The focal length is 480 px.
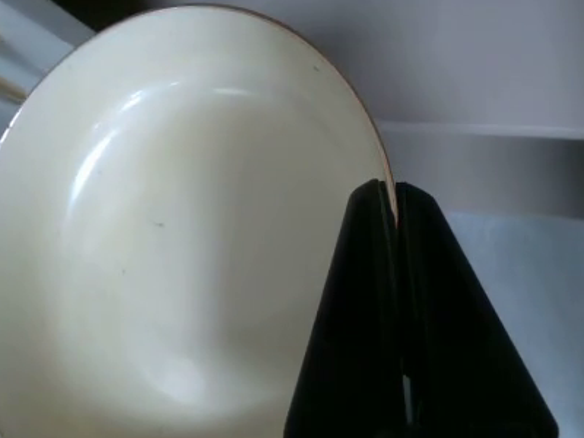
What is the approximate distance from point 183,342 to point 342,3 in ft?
1.108

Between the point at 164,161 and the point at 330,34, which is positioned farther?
the point at 330,34

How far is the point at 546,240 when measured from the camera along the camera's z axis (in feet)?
2.171

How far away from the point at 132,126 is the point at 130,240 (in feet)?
0.136

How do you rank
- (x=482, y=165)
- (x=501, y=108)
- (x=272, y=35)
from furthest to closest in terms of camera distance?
1. (x=482, y=165)
2. (x=501, y=108)
3. (x=272, y=35)

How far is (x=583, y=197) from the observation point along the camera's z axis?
539mm

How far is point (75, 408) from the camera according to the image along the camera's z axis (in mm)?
167

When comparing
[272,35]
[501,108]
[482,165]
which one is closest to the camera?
[272,35]

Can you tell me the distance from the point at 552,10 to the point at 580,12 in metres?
0.020

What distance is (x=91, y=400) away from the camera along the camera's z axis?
0.554 feet

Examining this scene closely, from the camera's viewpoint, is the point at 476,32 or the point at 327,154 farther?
the point at 476,32

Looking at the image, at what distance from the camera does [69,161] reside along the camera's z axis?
0.598ft

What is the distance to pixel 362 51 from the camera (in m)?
0.392

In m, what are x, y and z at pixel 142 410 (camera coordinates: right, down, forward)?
(-0.049, 0.063, 0.167)

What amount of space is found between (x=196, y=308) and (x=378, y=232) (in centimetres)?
9.3

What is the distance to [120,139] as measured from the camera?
184mm

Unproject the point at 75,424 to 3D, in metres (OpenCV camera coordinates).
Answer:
(-0.068, 0.065, 0.164)

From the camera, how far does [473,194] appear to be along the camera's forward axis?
0.594 meters

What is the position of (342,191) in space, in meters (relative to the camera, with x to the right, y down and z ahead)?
(0.017, -0.009, 0.154)

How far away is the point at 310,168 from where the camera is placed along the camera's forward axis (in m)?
0.160

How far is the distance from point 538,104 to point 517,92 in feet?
0.057

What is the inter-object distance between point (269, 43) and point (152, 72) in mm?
47

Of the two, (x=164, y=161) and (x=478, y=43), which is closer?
(x=164, y=161)
